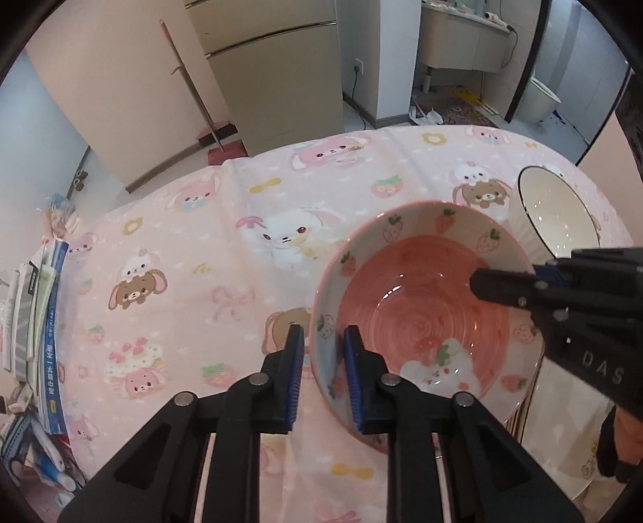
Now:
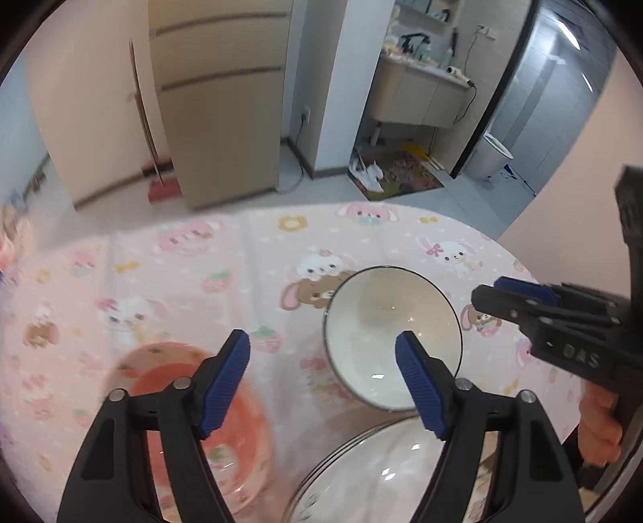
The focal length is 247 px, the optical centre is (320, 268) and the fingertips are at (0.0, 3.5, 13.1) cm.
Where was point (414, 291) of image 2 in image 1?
[554, 189]
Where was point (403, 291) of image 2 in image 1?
[548, 189]
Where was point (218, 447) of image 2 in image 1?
[444, 343]
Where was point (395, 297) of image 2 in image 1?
[543, 194]
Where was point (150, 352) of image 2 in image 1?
[387, 223]
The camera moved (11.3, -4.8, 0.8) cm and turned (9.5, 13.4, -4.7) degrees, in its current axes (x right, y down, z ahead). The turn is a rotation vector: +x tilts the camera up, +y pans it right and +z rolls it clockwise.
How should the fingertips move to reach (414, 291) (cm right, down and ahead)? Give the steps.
In image 1: (554, 189)
Lens distortion: too large to triangulate
Depth: about 19.4 cm
Right of the camera: about 7.9 cm
Down from the camera: about 1.9 cm
From the fingertips = (right, down, depth) - fingertips = (7.9, 1.9, 19.4) - (0.0, 3.5, 13.1) = (7.9, -1.6, 6.3) cm
Is that point where the fingertips would close? no
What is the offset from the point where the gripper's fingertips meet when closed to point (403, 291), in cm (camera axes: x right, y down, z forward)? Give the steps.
In image 1: (548, 189)
Lens distortion: too large to triangulate
Depth: about 19.8 cm
Right of the camera: about 6.9 cm
Down from the camera: about 1.9 cm
From the fingertips = (right, down, depth) - fingertips = (6.9, 1.9, 19.8) - (0.0, 3.5, 13.1) = (6.9, -1.6, 6.7) cm
Is that point where the fingertips would close? no
